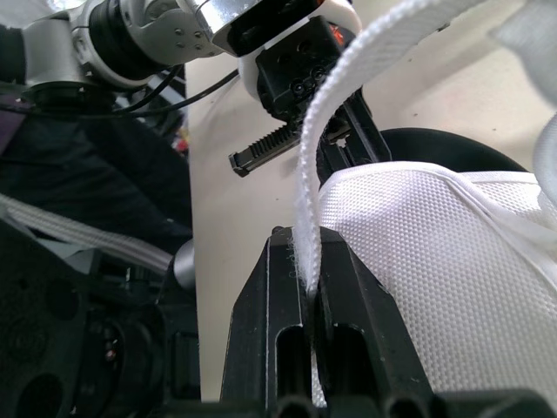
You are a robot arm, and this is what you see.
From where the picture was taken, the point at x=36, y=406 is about 20 cm away.
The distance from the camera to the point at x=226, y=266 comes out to 24 cm.
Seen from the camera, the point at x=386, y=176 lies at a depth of 11 cm.
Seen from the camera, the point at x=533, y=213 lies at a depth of 11 cm.
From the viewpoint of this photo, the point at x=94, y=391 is 24 cm away.
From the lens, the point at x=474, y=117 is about 19 cm away.
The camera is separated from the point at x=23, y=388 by 19 cm.
